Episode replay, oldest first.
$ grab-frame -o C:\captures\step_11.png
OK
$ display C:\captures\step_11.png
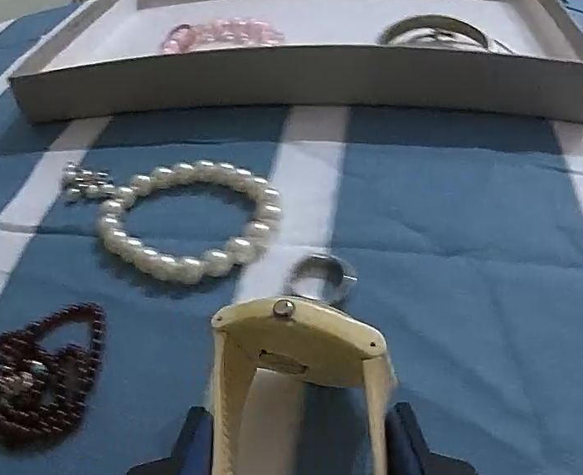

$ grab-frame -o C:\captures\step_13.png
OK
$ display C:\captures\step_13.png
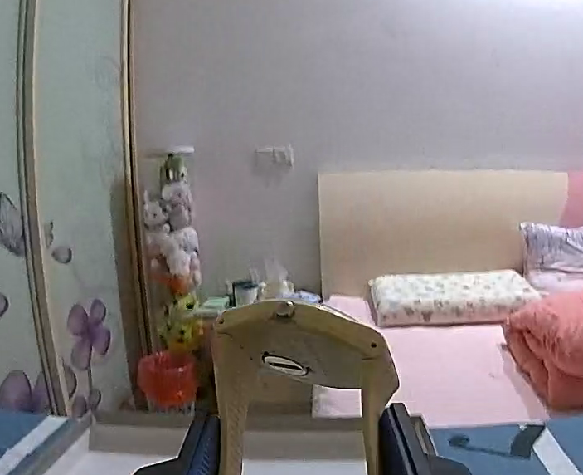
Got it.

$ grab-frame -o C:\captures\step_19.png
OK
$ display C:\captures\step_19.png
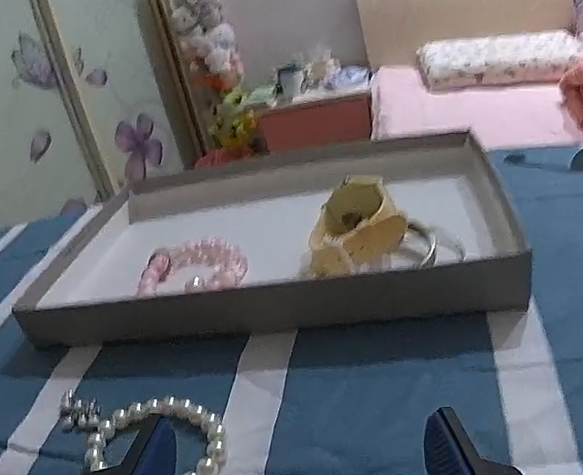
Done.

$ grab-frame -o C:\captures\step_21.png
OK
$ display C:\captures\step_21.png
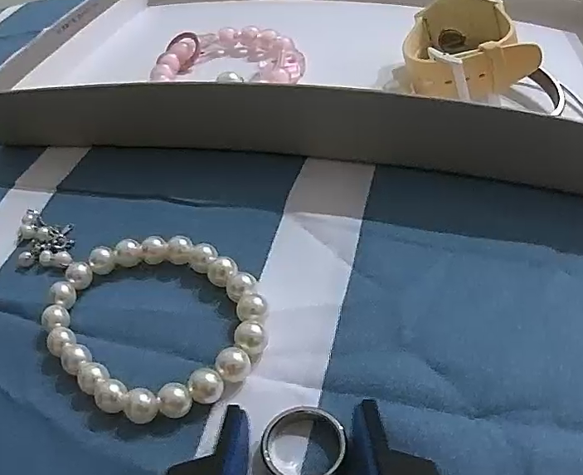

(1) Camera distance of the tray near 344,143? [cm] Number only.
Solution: 19.0
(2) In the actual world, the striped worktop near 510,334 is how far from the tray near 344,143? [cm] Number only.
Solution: 9.3
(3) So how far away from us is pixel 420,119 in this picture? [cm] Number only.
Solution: 17.2
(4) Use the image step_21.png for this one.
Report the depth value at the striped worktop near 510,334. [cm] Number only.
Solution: 13.8
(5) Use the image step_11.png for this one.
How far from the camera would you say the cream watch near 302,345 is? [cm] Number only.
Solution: 12.4
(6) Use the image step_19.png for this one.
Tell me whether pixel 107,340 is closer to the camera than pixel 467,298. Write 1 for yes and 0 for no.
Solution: 0
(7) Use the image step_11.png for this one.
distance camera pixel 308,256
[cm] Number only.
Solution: 17.5
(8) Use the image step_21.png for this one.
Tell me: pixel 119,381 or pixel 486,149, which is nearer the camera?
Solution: pixel 119,381
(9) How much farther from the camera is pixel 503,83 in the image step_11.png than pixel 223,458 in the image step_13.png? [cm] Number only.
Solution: 11.0
